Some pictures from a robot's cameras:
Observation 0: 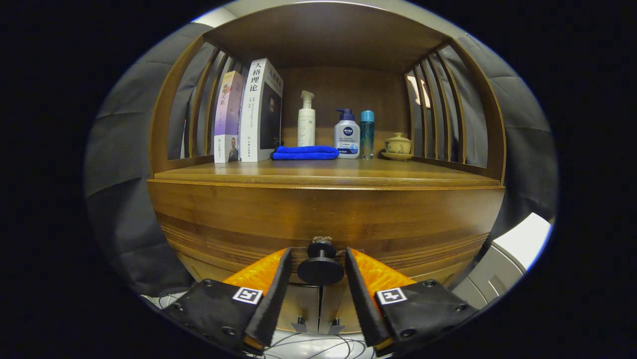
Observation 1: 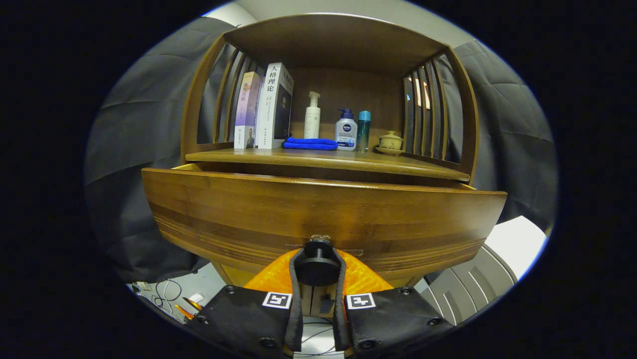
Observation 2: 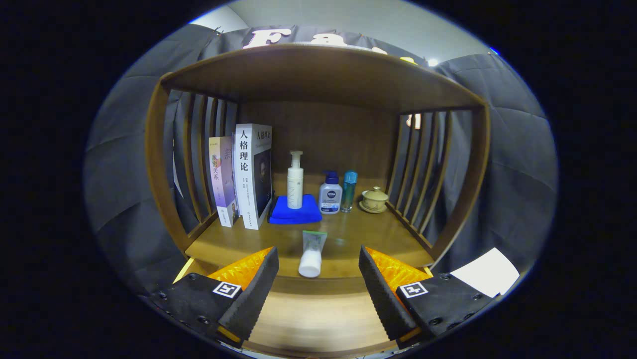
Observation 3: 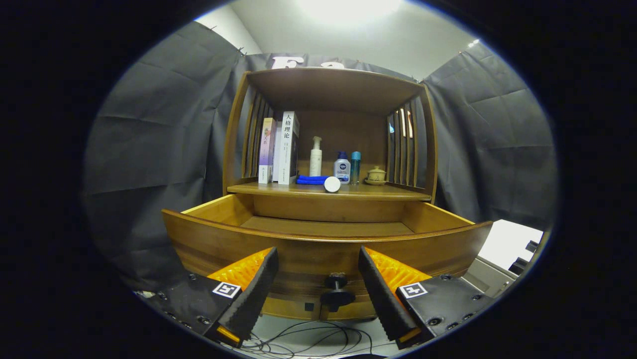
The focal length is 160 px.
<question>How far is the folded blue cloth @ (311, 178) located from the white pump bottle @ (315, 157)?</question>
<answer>0.108 m</answer>
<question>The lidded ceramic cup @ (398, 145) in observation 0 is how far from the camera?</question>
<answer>0.368 m</answer>
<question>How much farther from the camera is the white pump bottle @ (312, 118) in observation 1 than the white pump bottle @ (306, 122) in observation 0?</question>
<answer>0.064 m</answer>
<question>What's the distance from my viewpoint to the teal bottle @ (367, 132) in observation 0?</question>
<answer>0.374 m</answer>
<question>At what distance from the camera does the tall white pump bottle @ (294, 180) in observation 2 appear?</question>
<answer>0.424 m</answer>
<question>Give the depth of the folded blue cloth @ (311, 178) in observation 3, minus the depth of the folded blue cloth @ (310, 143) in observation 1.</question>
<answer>0.148 m</answer>
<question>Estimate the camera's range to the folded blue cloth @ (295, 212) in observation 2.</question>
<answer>0.412 m</answer>
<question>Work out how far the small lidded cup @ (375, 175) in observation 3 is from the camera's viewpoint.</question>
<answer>0.604 m</answer>
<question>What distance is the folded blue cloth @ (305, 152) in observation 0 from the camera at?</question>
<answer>0.320 m</answer>
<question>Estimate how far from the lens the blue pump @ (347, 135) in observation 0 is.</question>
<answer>0.357 m</answer>
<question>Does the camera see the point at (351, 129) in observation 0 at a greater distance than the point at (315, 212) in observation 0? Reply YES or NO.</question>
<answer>YES</answer>
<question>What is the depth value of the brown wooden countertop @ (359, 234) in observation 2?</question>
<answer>0.372 m</answer>
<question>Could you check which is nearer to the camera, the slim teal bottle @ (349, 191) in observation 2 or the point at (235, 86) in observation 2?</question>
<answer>the point at (235, 86) in observation 2</answer>
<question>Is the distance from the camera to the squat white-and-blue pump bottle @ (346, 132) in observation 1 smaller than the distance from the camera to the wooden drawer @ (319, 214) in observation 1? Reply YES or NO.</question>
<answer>NO</answer>
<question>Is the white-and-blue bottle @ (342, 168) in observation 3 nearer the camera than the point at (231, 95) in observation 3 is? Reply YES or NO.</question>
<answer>YES</answer>
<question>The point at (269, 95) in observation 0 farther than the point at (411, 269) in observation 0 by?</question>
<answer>0.138 m</answer>
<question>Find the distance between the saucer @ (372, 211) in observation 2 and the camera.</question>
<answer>0.468 m</answer>
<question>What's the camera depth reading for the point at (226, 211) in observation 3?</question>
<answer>0.317 m</answer>
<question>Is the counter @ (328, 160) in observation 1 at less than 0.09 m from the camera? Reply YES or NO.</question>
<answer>NO</answer>
